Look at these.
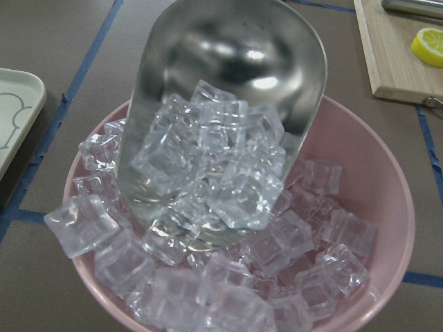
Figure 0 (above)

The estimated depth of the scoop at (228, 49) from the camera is 20.4 centimeters.
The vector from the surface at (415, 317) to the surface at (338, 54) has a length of 31.9 centimeters.
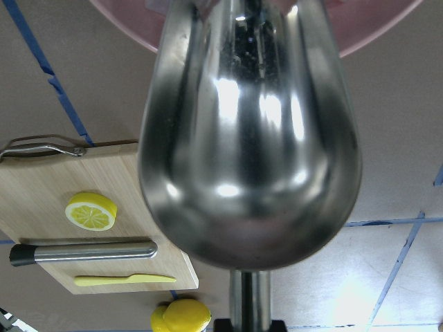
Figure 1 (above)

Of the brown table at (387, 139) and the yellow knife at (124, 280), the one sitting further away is the yellow knife.
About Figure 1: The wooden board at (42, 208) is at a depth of 41.1 centimeters.
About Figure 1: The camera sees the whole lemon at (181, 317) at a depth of 60.1 centimeters.
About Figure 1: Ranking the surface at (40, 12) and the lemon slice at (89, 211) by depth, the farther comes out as the lemon slice at (89, 211).
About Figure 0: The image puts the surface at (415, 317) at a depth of 25.8 centimeters.
